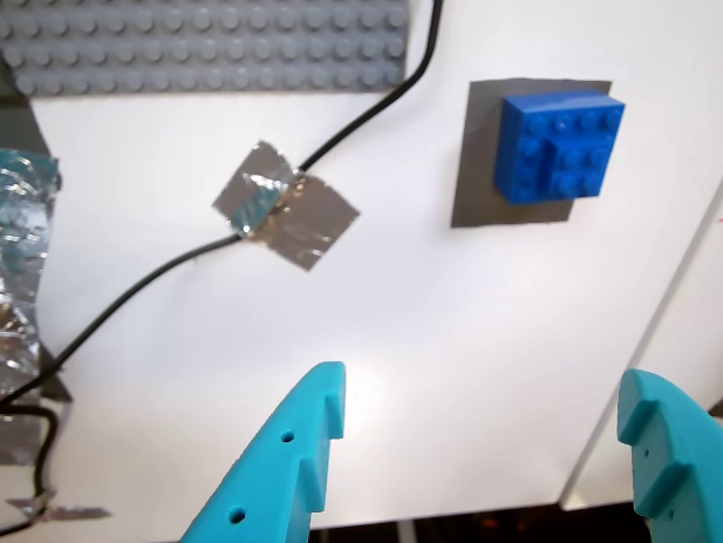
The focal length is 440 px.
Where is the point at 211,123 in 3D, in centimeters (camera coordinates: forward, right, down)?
(13.9, -4.7, -4.6)

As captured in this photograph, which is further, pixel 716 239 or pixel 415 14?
pixel 716 239

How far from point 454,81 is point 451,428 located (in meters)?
0.185

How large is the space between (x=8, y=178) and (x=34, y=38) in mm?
47

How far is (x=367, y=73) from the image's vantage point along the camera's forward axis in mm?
130

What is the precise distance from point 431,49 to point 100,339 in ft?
0.552

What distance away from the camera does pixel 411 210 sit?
163 millimetres

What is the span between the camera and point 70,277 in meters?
0.165

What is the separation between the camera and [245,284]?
0.175 m

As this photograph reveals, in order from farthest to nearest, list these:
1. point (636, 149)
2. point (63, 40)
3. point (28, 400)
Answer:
1. point (28, 400)
2. point (636, 149)
3. point (63, 40)

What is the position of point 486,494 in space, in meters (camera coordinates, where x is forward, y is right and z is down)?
(0.297, 0.086, 0.152)

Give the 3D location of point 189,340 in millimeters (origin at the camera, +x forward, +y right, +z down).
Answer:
(189, -75, 30)

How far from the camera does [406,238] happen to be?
16.9cm

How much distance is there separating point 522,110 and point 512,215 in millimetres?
49

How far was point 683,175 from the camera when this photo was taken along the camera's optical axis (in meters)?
0.168

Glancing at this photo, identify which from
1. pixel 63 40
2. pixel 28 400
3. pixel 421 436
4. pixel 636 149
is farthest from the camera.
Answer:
pixel 421 436

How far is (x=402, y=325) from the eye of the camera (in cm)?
19.6

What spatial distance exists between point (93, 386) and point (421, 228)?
0.166 m

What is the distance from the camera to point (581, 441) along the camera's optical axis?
10.56 inches

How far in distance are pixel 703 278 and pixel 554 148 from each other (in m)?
0.128

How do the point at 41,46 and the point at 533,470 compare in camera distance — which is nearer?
the point at 41,46

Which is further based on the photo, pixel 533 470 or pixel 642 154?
pixel 533 470

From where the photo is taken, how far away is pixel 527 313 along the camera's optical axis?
0.201 metres
